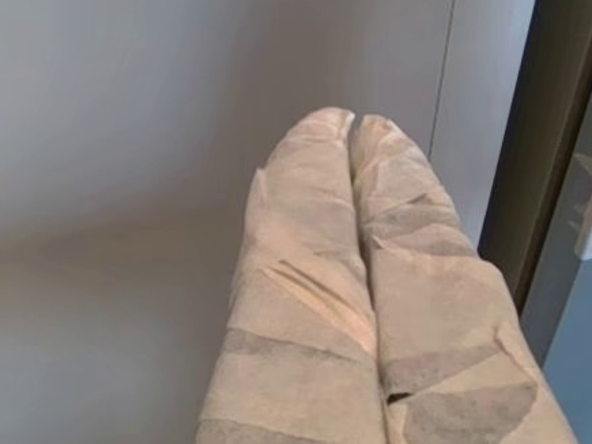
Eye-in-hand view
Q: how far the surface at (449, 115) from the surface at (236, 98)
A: 18.0 centimeters
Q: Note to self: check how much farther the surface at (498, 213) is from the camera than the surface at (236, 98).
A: 23.8 centimeters
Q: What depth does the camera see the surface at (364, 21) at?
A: 56.3 centimeters
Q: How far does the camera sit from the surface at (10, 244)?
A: 57.2 centimeters
